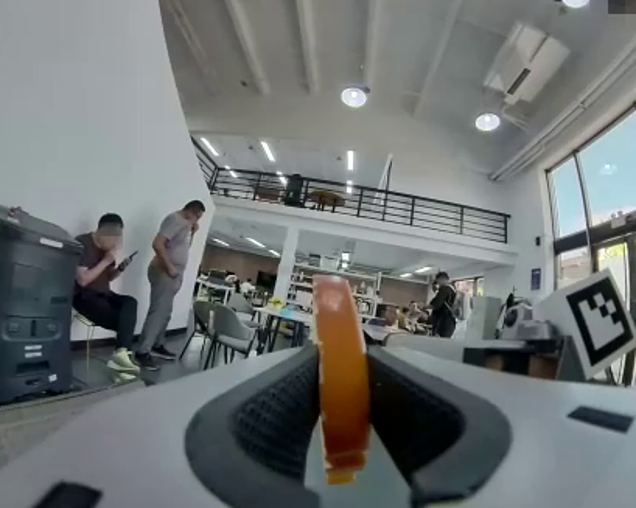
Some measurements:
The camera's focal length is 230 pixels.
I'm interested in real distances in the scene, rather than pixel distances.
For the log: distance between pixel column 129, row 243 and pixel column 272, row 97?
Close to 586 cm.

Estimate the distance from the camera to pixel column 288, row 42.
It's about 424 cm away.

Is pixel column 129, row 243 further away from the camera than pixel column 498, row 56? True or false?
false

Could you estimate how far pixel column 363, row 215 is from the camera?
The depth is 550 cm.

Find the distance between pixel column 501, row 196 and the camera.
Depth: 502 cm.

